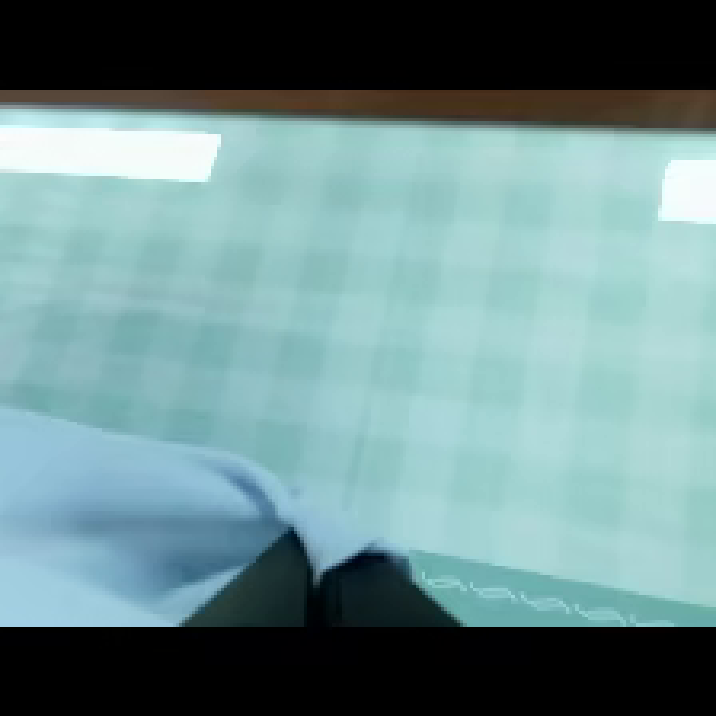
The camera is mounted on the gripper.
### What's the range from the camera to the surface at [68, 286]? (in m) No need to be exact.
Around 0.69 metres

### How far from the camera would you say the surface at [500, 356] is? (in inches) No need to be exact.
Around 23 inches

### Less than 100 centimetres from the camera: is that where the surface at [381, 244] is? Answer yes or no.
Yes

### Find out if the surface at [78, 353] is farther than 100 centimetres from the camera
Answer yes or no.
No

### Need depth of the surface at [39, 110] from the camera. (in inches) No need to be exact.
Around 30 inches

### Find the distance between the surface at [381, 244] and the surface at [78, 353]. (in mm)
Around 289 millimetres

